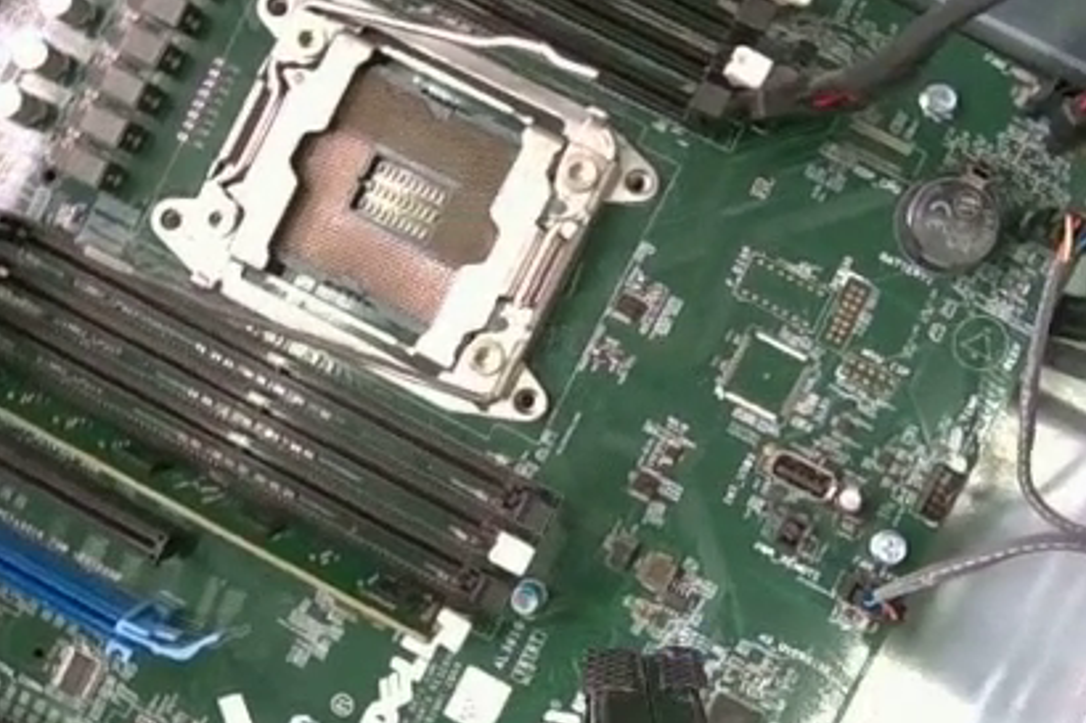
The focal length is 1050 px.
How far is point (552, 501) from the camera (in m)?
0.226
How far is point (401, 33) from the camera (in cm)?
24.2
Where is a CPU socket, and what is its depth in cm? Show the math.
Location: (398, 205)
Edge pixels: (244, 105), (569, 267)
Size in pixels = sqrt((569 - 244)^2 + (267 - 105)^2) = 363 px
Real size ≈ 8.4 cm
Distance from the camera = focal length * real size / size in pixels = 1050 * 8.4 / 363 = 24.3 cm
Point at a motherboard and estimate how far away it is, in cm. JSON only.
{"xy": [297, 327], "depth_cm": 24.3}
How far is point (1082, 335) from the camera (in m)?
0.245
